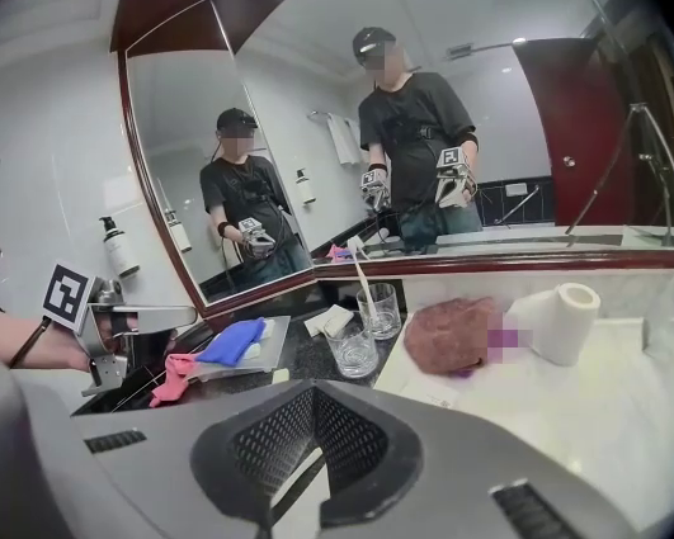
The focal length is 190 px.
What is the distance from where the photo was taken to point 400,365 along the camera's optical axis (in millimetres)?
297

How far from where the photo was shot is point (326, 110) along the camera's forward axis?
1.16 m

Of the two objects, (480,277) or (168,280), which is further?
(168,280)

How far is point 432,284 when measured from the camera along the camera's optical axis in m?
0.36

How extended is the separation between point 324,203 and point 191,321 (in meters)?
0.97

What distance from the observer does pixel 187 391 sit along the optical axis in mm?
343

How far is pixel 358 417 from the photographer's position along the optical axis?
64 millimetres

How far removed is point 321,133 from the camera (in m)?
1.09

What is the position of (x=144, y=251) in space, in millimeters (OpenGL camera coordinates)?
(-531, 60, -382)

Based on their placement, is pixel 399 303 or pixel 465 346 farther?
pixel 399 303

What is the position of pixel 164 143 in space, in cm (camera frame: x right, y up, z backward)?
(-146.2, 114.2, -113.0)

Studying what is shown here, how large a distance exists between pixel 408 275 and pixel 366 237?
1109 millimetres

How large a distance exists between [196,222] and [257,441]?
1.88 meters

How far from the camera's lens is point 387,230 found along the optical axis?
1.68 meters

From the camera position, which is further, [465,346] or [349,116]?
[349,116]

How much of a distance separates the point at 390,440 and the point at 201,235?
1885mm

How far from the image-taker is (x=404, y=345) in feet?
1.11

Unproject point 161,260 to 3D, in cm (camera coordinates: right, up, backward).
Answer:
(-50.0, 3.4, -42.3)

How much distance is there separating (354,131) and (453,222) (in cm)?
104.5

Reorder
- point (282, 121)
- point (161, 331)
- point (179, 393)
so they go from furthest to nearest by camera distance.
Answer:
point (282, 121)
point (179, 393)
point (161, 331)

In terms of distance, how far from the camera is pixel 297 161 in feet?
2.97

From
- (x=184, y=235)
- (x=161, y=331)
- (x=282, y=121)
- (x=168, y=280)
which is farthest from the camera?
(x=282, y=121)

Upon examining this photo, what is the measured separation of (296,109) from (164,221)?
0.97m
